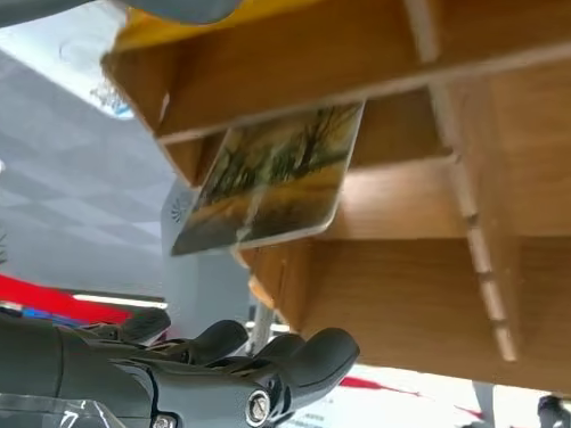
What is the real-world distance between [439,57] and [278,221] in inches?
2.19

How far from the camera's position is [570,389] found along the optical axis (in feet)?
0.632

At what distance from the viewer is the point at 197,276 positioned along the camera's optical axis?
1162 millimetres

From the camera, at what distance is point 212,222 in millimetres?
149

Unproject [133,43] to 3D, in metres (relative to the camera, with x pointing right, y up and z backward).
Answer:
(-0.050, 0.056, -0.158)

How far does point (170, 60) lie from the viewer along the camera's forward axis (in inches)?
7.08

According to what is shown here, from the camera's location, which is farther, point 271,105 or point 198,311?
point 198,311

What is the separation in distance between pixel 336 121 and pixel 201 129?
0.152ft

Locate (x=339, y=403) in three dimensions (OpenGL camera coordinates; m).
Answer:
(0.558, -2.041, -5.345)

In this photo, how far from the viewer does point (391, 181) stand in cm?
22.0

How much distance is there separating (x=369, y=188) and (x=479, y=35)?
11.0cm

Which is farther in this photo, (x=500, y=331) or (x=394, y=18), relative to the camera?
(x=500, y=331)

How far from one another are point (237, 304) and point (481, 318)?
3.430 feet

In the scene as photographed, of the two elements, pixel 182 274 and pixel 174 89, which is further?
pixel 182 274

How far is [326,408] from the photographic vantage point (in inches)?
212.05

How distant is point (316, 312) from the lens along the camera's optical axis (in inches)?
10.11

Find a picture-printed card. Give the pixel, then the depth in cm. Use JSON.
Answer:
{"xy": [272, 177], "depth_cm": 14.8}

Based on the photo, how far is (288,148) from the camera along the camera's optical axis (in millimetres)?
152
